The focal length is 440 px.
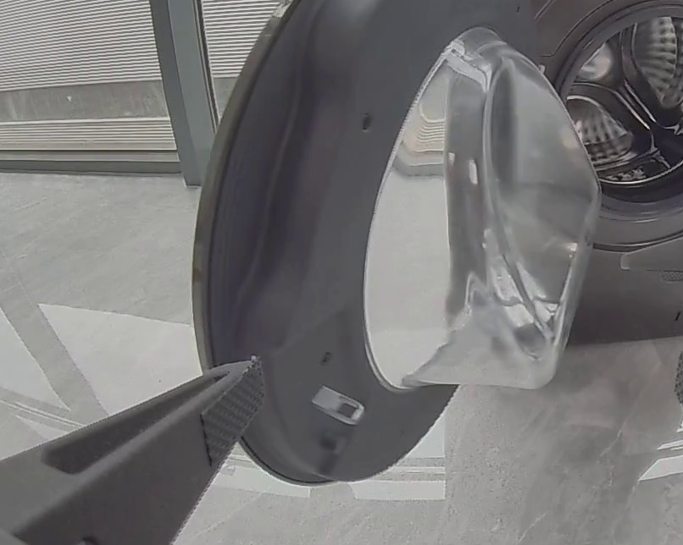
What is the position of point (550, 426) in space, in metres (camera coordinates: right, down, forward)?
(0.318, 0.266, 0.667)

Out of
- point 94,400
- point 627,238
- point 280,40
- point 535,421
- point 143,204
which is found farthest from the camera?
point 143,204

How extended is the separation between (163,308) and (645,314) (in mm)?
976

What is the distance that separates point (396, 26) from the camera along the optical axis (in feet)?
0.623

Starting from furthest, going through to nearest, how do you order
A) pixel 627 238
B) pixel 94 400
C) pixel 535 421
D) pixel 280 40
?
pixel 94 400 → pixel 535 421 → pixel 627 238 → pixel 280 40

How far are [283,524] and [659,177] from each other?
77.9 centimetres

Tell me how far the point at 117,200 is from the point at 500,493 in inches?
53.46

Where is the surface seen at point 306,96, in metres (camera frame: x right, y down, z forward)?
(-0.018, -0.077, 0.189)

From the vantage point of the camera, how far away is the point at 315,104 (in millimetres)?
190

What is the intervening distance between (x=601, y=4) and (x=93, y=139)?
5.749 ft

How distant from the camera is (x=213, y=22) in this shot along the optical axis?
1.235 meters

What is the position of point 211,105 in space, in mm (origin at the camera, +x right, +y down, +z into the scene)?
(-445, -520, 1386)

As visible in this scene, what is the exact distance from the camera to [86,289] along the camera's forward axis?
107.2 cm

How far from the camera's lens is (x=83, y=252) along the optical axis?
47.27 inches

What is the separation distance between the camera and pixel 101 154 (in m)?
1.601

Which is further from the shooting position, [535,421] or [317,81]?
[535,421]

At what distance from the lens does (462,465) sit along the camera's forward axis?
0.653 metres

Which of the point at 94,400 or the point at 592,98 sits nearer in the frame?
the point at 592,98

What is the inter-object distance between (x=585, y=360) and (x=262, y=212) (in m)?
0.744

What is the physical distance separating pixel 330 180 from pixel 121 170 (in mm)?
1619

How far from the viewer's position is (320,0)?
176 millimetres

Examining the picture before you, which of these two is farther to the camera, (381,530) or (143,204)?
(143,204)

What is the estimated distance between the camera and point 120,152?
158.7 cm
